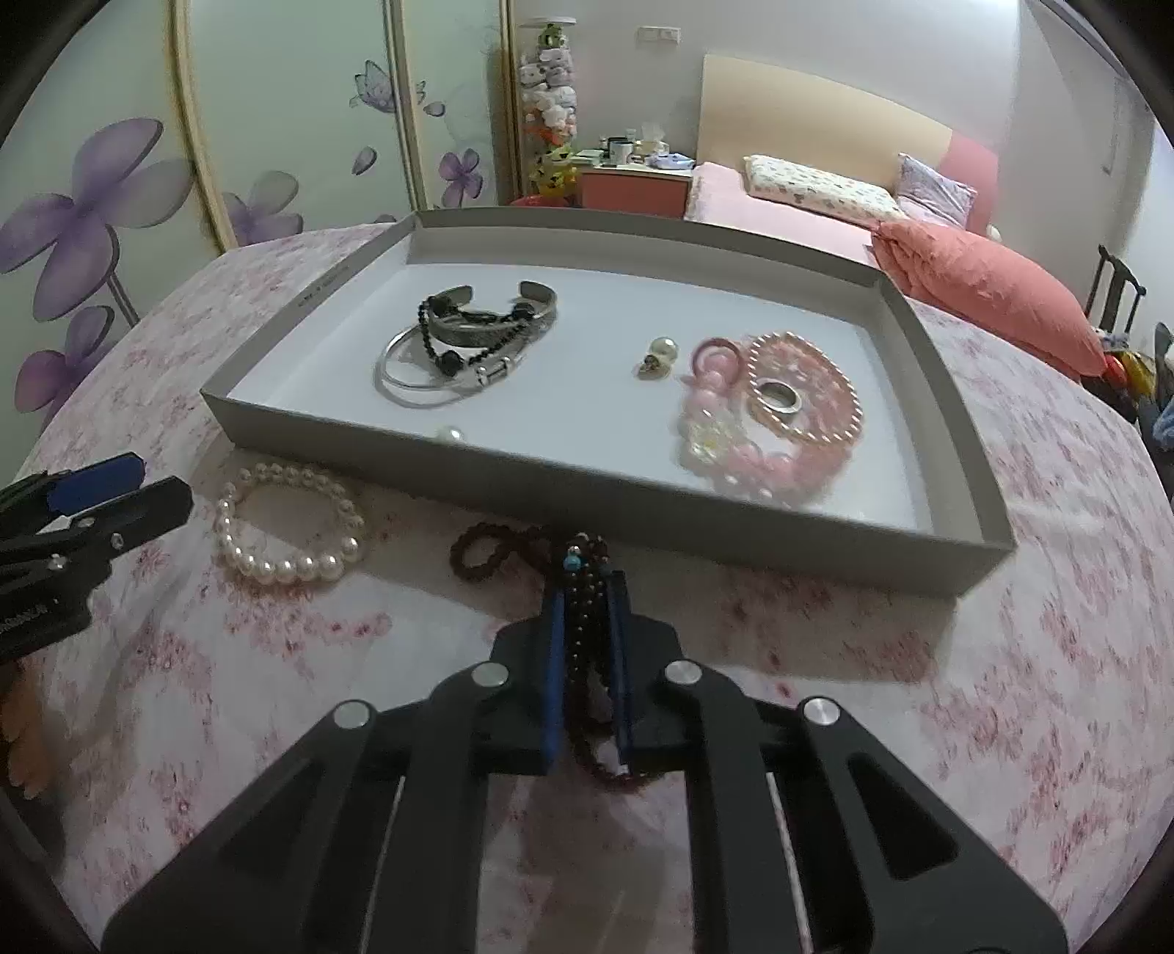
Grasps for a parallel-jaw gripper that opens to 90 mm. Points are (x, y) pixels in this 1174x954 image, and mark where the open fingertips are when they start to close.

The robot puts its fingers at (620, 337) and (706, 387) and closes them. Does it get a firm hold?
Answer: No

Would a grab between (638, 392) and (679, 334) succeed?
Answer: Yes

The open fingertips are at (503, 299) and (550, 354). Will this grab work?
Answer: Yes

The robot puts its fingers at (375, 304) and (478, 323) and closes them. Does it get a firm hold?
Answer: No

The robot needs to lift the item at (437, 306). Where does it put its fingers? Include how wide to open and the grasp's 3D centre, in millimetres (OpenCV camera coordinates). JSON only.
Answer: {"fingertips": [[483, 305], [537, 355]], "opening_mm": 60, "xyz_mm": [-38, -75, 212]}

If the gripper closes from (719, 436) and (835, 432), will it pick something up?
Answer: No

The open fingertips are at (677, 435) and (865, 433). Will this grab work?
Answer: Yes

